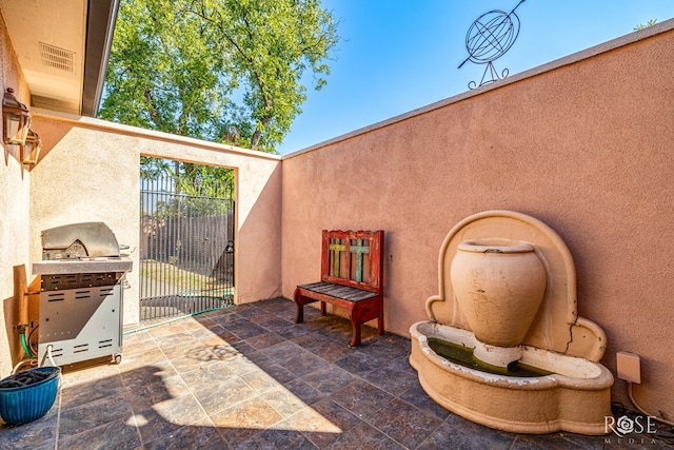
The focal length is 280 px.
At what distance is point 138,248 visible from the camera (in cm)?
381

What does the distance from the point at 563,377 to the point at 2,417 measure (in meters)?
3.88

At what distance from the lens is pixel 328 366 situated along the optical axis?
279cm

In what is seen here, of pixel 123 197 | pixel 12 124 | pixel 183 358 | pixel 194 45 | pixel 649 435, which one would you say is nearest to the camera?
pixel 649 435

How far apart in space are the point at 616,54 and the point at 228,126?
11284mm

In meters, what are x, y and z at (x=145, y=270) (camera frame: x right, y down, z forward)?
(-2.81, 0.67, 4.06)

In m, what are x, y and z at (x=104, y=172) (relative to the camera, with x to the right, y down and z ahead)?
(-2.99, -0.68, 3.56)

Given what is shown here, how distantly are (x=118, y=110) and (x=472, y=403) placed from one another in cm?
1219

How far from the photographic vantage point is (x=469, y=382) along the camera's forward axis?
2021 millimetres

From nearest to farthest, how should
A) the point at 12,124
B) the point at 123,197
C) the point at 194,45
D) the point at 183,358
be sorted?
the point at 12,124, the point at 183,358, the point at 123,197, the point at 194,45

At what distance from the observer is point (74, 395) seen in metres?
2.29

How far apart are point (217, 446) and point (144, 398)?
0.95 meters

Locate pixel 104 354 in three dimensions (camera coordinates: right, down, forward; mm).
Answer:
(-2316, 1292, 2756)

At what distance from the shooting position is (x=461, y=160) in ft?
9.84

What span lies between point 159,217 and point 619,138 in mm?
5313

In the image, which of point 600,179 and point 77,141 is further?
point 77,141

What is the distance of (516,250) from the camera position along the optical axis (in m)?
2.21

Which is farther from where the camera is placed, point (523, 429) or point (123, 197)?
point (123, 197)

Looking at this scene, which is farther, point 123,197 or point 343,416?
point 123,197

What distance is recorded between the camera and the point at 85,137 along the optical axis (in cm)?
343

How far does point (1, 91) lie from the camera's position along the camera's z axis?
214cm

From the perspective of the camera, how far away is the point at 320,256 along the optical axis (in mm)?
4676

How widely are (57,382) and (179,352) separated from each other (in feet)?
3.59
